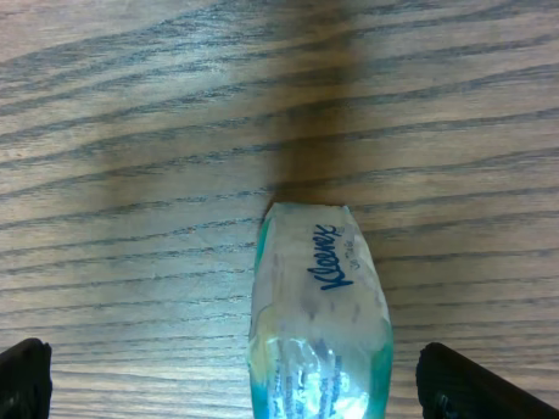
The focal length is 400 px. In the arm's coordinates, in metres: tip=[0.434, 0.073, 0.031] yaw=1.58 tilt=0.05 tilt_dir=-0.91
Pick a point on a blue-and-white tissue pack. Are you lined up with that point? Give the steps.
Blue-and-white tissue pack: pixel (322, 334)
Spot straight below the gripper: (248, 276)
Gap right in the image ≈ 0.015 m
Gap up in the image ≈ 0.023 m (measured in the arm's xy plane; from this camera angle, the point appears below the landing spot)
Image right, in the arm's axes = (cos(yaw), sin(yaw)) = (cos(1.58), sin(1.58)) = (-0.009, 1.000)
Image up, in the arm's axes = (-sin(yaw), cos(yaw)) = (-1.000, -0.009)
Move = gap right * image right + gap up * image up = 0.015 * (-0.009, 1.000) + 0.023 * (-1.000, -0.009) = (-0.023, 0.015) m
Target = tip + move = (0.434, 0.073) + (-0.023, 0.015) = (0.411, 0.088) m
Length of the move = sqrt((-0.023)^2 + 0.015^2) = 0.027 m
Lined up (within 0.02 m)? 0.027 >= 0.02, so no
